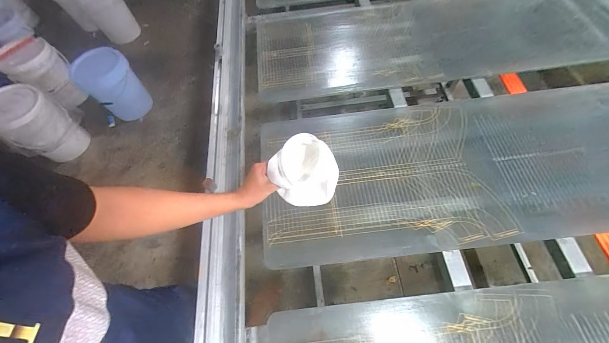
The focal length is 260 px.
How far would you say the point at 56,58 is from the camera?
1.521 meters

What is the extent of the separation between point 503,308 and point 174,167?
175.8cm

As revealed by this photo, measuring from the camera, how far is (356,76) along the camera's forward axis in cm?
79.5

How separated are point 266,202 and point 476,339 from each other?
492 millimetres

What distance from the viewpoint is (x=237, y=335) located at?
523 millimetres

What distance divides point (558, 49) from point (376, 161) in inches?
24.99

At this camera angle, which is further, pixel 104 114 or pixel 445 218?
pixel 104 114

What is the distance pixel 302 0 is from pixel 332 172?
79.1 cm

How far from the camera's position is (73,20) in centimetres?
188.7

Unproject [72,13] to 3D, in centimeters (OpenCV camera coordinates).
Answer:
(-165.1, -112.6, 188.3)

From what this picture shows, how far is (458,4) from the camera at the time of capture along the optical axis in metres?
0.863

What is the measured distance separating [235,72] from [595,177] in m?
0.981

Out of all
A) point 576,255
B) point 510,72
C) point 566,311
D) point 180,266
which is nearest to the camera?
point 566,311

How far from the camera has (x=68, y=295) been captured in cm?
22.3

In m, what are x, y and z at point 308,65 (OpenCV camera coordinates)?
(0.013, -0.334, 0.833)

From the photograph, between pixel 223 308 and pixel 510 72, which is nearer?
pixel 223 308

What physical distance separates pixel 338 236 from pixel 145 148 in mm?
1573

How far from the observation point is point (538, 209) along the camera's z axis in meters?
0.592

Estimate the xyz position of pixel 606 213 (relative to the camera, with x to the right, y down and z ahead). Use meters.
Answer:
(0.643, 0.090, 0.564)

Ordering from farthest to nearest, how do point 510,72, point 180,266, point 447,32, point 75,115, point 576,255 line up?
point 75,115 > point 180,266 > point 447,32 > point 510,72 > point 576,255

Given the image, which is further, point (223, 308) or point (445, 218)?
point (445, 218)

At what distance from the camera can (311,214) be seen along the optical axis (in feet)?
2.038

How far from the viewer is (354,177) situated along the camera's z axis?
2.142 feet
